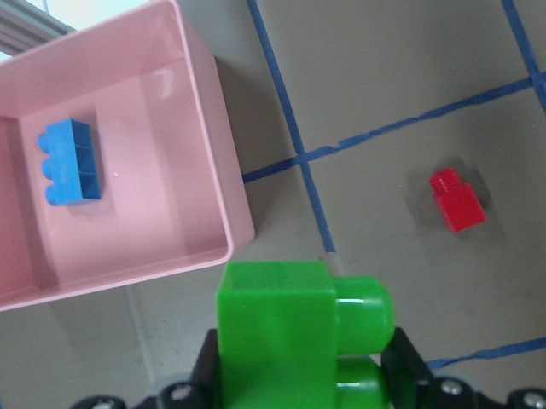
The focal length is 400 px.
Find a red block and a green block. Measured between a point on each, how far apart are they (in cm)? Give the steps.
Red block: pixel (455, 199), depth ≈ 36.2 cm
Green block: pixel (288, 319), depth ≈ 12.3 cm
Difference in the image plane ≈ 16.6 cm
Depth difference = 36.2 - 12.3 = 23.9 cm
Distance = sqrt(difference in the image plane^2 + depth difference^2) = sqrt(16.6^2 + 23.9^2) = 29.1 cm
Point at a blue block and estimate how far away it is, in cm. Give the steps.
Location: (66, 142)
Edges: (62, 121), (73, 203)
Span in pixels = sqrt((73 - 62)^2 + (203 - 121)^2) = 83 px
Real span ≈ 9.6 cm
Distance = focal length * real span / span in pixels = 400 * 9.6 / 83 = 46.3 cm
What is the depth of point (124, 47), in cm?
40.8
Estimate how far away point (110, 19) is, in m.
0.363
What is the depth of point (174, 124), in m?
0.460
